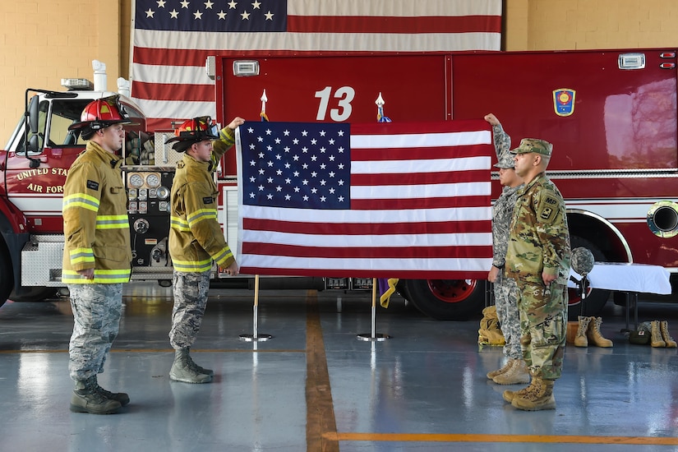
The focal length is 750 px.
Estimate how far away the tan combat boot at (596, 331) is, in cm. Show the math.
Edges: (591, 316), (606, 347)
Real size ≈ 35.2 cm
Size in pixels = √((606 - 591)² + (347 - 316)²) = 34 px
Distance from the camera = focal length · real size / size in pixels = 750 · 35.2 / 34 = 776.5 cm
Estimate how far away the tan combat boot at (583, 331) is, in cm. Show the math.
Edges: (584, 316), (580, 347)
Real size ≈ 31.7 cm
Size in pixels = √((584 - 580)² + (347 - 316)²) = 31 px
Distance from the camera = focal length · real size / size in pixels = 750 · 31.7 / 31 = 766.9 cm
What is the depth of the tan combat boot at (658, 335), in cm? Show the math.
Edges: (658, 320), (658, 347)
Real size ≈ 27.5 cm
Size in pixels = 347 - 320 = 27 px
Distance from the camera = focal length · real size / size in pixels = 750 · 27.5 / 27 = 763.9 cm
